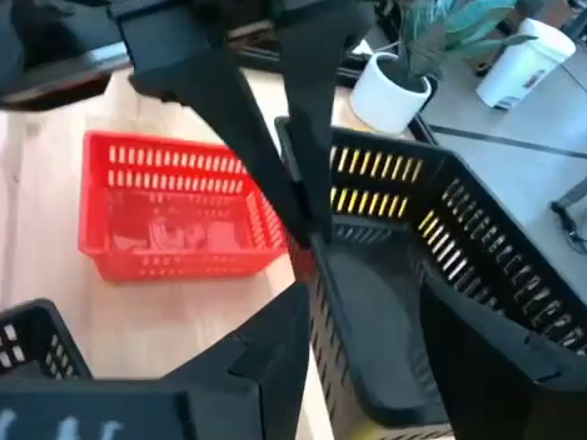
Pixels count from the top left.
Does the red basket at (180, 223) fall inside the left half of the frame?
yes

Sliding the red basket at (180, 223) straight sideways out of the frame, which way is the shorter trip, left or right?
left

